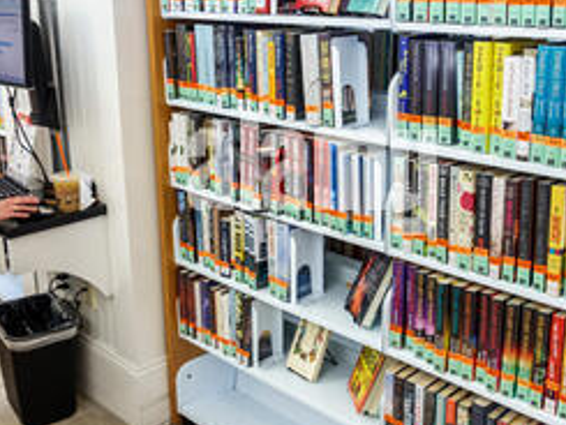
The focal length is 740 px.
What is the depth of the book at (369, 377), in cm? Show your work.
Endpoints: (370, 348), (362, 414)
Physical size ≈ 21.2 cm
Apparent size = √((370 - 362)² + (414 - 348)²) = 66 px
Depth = focal length · physical size / apparent size = 740 · 21.2 / 66 = 237.7 cm
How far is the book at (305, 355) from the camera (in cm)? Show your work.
Endpoints: (316, 323), (299, 376)
Physical size ≈ 19.3 cm
Apparent size = √((316 - 299)² + (376 - 323)²) = 56 px
Depth = focal length · physical size / apparent size = 740 · 19.3 / 56 = 255.0 cm
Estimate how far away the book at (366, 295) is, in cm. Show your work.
Endpoints: (382, 254), (355, 323)
Physical size ≈ 22.6 cm
Apparent size = √((382 - 355)² + (323 - 254)²) = 74 px
Depth = focal length · physical size / apparent size = 740 · 22.6 / 74 = 226.0 cm
